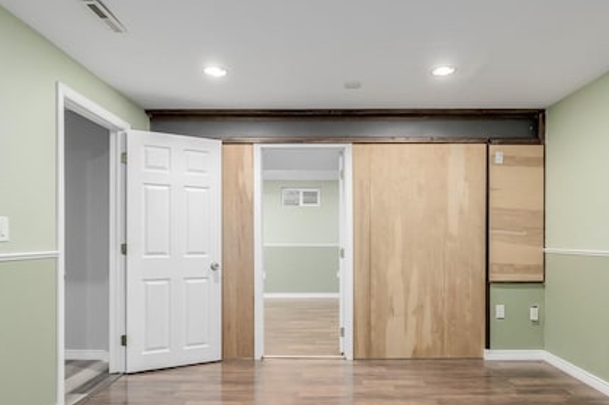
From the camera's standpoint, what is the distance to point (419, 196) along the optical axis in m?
4.24

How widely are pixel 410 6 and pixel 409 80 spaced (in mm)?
1101

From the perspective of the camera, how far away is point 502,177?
424 centimetres

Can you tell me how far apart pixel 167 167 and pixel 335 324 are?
10.2 feet

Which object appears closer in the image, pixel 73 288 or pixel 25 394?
pixel 25 394

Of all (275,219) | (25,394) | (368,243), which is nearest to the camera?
(25,394)

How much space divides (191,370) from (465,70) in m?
3.15

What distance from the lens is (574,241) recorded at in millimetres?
3749

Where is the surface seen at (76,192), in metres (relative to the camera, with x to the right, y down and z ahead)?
(-2.07, -0.09, 4.02)

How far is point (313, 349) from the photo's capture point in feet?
14.7

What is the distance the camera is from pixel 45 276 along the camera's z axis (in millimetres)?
2541

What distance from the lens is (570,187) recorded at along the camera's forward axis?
3.85 meters

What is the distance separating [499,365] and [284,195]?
5.21 metres

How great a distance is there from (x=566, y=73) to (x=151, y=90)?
121 inches

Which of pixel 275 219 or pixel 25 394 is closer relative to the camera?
pixel 25 394

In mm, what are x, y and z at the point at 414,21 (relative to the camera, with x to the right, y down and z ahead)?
(592, -973, 2581)

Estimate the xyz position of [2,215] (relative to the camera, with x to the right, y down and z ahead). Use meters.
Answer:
(-1.55, 0.07, 2.24)

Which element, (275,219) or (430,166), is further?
(275,219)

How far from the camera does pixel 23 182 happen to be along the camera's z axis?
2.43 meters

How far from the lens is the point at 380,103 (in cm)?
407

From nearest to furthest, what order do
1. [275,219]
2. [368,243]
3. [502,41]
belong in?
[502,41] < [368,243] < [275,219]

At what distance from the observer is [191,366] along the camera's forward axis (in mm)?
3775

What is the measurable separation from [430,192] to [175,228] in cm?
233
